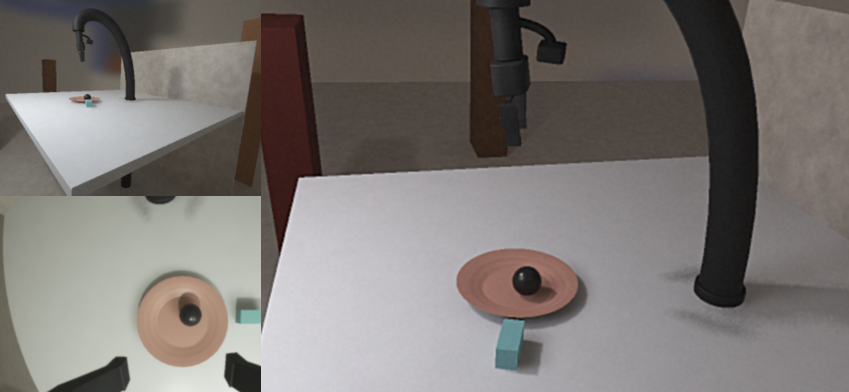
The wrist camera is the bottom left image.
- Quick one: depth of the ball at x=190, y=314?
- 31.6 centimetres
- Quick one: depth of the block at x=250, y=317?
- 29.7 centimetres
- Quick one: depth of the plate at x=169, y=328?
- 37.3 centimetres
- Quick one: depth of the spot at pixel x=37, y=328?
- 48.3 centimetres
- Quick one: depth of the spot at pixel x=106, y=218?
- 44.8 centimetres
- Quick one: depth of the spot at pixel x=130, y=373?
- 39.2 centimetres
